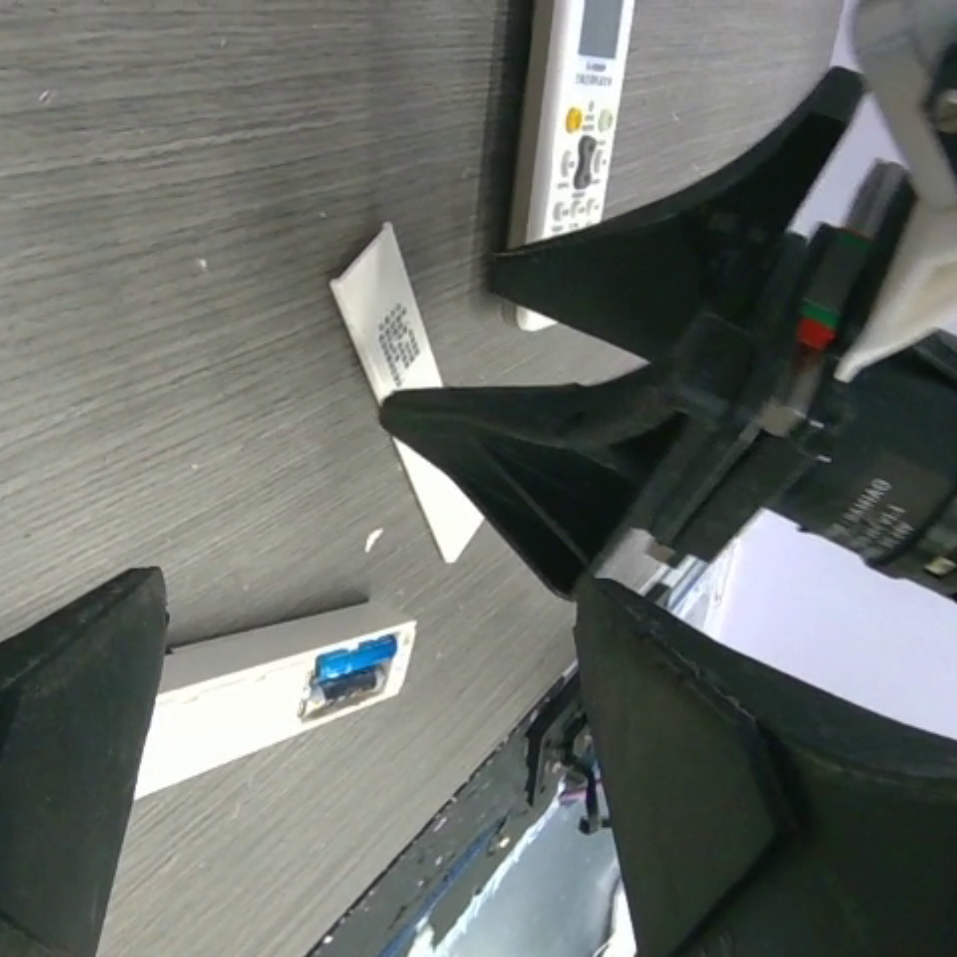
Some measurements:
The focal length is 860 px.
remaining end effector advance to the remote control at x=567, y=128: 19.4 cm
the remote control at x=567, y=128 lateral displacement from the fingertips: 6.6 cm to the right
